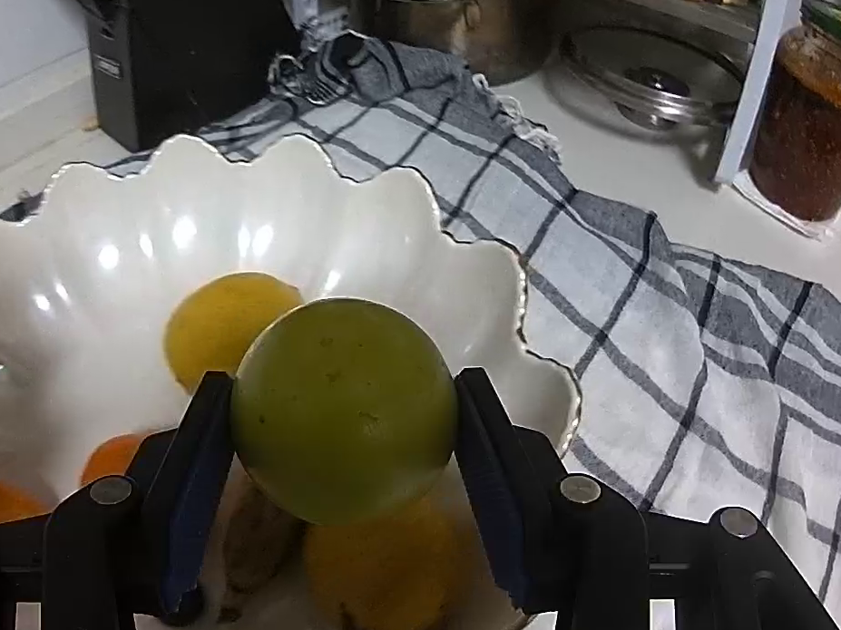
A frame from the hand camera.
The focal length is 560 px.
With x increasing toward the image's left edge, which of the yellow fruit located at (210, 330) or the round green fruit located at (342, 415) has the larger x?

The yellow fruit.

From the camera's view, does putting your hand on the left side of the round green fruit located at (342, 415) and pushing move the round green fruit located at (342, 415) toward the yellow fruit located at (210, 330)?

No.

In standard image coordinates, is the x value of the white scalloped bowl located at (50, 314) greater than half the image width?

No.

